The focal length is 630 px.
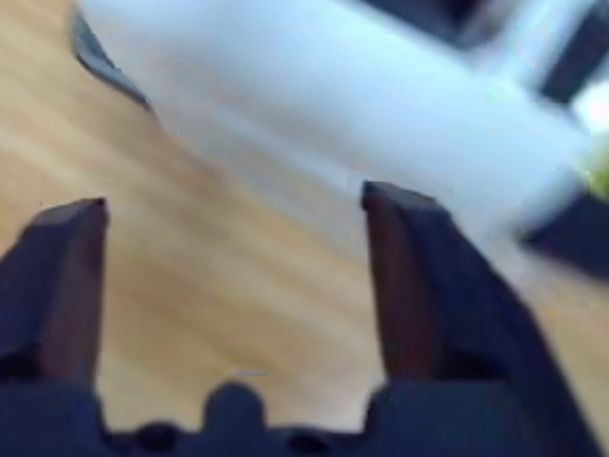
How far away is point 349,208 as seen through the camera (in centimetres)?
29.6

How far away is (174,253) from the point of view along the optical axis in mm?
396

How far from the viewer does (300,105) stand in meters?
0.226

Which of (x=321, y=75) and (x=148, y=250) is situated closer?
(x=321, y=75)

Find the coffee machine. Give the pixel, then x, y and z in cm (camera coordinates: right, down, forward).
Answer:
(321, 58), at (0.5, -5.5, 20.8)

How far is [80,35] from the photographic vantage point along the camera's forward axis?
15.24 inches

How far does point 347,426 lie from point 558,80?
0.257 meters

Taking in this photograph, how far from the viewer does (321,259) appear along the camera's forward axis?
1.317ft

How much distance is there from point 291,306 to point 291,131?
0.171m

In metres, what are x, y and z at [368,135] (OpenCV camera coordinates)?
(0.022, -0.032, 0.222)

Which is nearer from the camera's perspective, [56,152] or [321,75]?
[321,75]

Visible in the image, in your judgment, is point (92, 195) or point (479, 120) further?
point (92, 195)

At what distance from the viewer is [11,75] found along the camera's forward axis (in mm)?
407

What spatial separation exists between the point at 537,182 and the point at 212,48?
0.116 m

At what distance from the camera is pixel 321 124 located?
230 mm

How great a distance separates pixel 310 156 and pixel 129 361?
19.9 cm

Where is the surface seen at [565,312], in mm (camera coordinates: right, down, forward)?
(158, 52, 407)

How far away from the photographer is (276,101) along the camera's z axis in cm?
23.0
